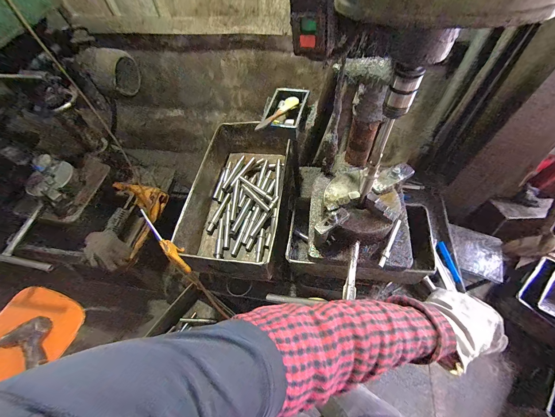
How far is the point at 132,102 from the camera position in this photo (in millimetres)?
1716

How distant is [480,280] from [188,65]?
1985 mm

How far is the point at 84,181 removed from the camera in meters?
1.025

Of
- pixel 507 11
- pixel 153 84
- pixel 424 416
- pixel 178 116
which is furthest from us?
pixel 178 116

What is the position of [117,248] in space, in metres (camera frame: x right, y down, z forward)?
(-0.682, 0.170, 1.069)

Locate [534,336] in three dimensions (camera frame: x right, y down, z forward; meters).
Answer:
(1.206, 0.599, 1.175)

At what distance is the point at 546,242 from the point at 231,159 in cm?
154.7

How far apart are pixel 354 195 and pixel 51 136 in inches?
46.71

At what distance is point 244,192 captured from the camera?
3.364ft

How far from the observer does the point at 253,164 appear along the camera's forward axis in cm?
110.1

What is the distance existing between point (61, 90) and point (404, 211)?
1.267 m

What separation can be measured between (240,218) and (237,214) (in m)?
0.032

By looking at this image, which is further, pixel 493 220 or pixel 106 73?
pixel 493 220

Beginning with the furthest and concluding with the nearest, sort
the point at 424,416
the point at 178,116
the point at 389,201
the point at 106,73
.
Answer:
the point at 178,116 > the point at 424,416 > the point at 106,73 > the point at 389,201

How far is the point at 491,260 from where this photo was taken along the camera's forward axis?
48.57 inches

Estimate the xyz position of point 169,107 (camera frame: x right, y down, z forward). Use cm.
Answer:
(-75.4, -70.3, 174.8)

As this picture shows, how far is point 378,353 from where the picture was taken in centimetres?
31.4

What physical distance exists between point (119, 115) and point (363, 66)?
6.132 ft

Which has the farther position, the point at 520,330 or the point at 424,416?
the point at 520,330

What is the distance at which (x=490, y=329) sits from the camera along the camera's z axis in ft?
1.348

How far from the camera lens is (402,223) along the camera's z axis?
2.321 feet

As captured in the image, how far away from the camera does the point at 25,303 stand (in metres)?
1.054
